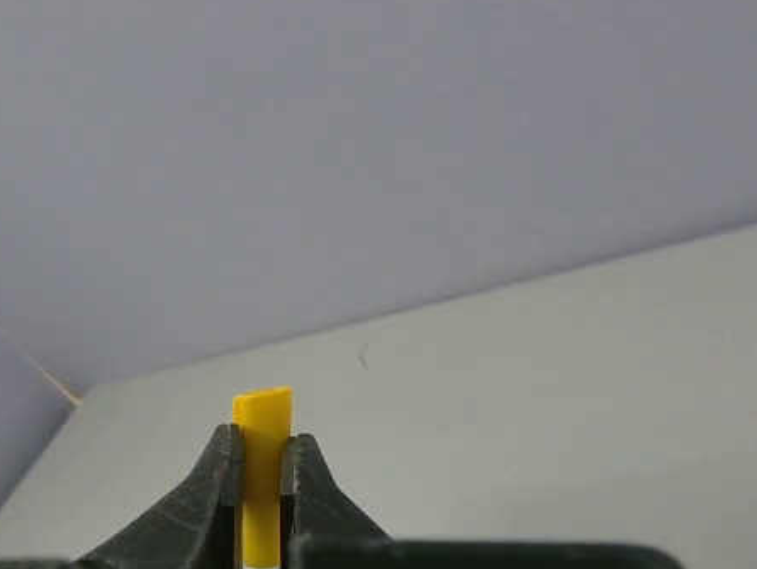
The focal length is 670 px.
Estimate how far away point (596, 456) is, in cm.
40.7
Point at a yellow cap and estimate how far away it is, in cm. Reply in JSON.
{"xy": [262, 411], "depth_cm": 14.2}
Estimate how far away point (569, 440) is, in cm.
42.8
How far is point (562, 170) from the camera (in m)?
0.51
